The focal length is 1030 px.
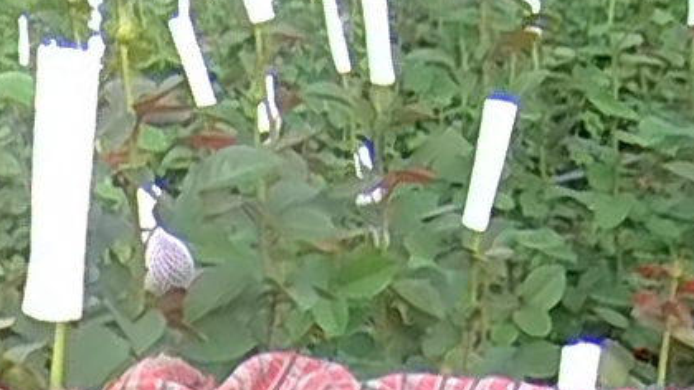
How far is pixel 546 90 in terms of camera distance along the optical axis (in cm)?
119.1

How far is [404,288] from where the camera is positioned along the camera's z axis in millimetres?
834

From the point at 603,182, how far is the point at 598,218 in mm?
81

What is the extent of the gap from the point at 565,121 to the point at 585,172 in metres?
0.082

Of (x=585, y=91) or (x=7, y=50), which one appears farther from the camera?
(x=7, y=50)

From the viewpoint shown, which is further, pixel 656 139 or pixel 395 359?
pixel 656 139

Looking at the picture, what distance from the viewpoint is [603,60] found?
1.296 metres

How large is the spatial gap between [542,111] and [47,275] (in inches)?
36.97

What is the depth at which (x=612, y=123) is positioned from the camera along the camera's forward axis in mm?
1204

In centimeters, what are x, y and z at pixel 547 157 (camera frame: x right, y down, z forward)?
(25.6, -4.7, 131.5)

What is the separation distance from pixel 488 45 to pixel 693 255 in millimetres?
351

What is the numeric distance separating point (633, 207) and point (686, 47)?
0.216 metres

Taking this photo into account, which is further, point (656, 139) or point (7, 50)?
point (7, 50)

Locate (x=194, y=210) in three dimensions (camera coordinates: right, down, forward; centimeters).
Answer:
(-7.7, 0.8, 51.5)

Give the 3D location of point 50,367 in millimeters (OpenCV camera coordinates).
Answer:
(-112, 65, 388)

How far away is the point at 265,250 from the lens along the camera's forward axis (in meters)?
0.642

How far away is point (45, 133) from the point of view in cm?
37.3

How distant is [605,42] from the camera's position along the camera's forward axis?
1.290 m

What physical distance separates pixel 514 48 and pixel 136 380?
91.1 centimetres

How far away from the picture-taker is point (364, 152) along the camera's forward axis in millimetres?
994

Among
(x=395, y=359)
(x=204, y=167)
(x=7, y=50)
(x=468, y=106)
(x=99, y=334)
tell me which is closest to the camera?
(x=99, y=334)

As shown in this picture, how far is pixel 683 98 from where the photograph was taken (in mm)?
1406

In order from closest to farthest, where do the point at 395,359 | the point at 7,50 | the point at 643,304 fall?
the point at 643,304, the point at 395,359, the point at 7,50
